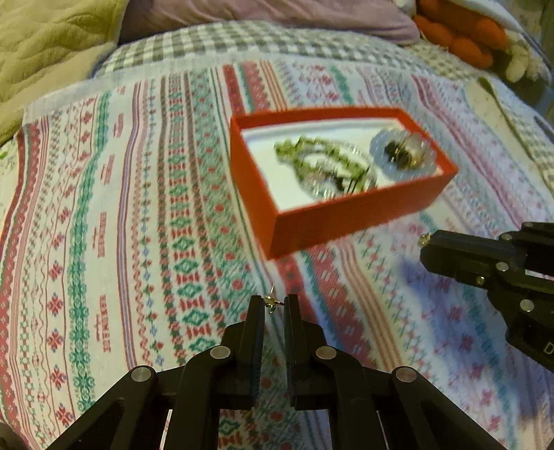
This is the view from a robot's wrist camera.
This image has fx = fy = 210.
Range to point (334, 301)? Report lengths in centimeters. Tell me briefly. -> 16.1 centimeters or so.
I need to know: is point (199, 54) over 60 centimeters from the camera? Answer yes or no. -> No.
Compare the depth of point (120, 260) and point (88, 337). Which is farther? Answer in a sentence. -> Point (120, 260) is the farther one.
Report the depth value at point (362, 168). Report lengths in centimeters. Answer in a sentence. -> I'd say 17.9 centimeters.
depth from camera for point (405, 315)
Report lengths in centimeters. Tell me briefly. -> Looks like 15.7 centimeters.
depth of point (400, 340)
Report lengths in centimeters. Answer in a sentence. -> The camera is 14.7 centimeters from point (400, 340).
